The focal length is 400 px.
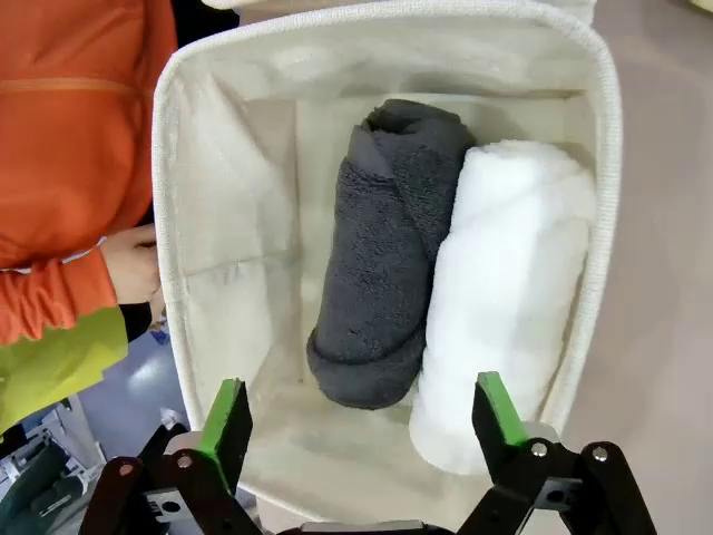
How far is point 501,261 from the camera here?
182mm

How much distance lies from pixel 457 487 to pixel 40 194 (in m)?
0.457

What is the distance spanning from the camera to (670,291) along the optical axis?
0.721 ft

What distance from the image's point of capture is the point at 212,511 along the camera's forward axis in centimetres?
7.6

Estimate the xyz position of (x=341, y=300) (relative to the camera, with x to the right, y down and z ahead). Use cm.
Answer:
(-0.8, 1.6, 24.5)

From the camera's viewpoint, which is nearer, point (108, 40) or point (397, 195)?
point (397, 195)

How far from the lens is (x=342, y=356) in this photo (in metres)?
0.253

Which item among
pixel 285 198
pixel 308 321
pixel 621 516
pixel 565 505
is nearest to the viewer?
pixel 621 516

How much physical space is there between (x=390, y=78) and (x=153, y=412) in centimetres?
239.6

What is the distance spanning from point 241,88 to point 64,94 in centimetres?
22.5

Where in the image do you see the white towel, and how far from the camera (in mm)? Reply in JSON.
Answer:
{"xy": [501, 302], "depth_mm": 187}

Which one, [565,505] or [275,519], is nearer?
[565,505]

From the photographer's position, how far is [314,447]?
287mm

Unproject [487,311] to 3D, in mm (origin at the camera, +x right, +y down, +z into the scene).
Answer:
(65, 19, 191)

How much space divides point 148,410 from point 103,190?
214.8 cm

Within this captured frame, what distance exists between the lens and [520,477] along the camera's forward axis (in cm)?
8.3

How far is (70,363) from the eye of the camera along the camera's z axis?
1.118 meters

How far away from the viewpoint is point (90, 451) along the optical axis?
8.462 ft

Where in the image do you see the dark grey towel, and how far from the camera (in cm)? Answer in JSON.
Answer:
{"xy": [390, 256], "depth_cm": 22.6}
